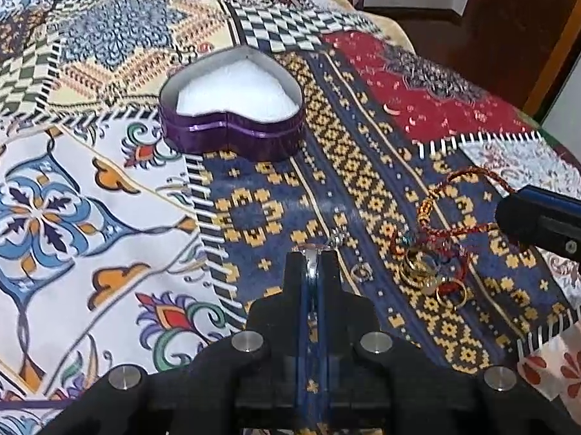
### Would swinging the camera right bring the bed cover at 31,169 closer to the middle of the image?
No

### If the bed cover at 31,169 is the target, which direction of camera turn would worsen the aim, left or right?
Right

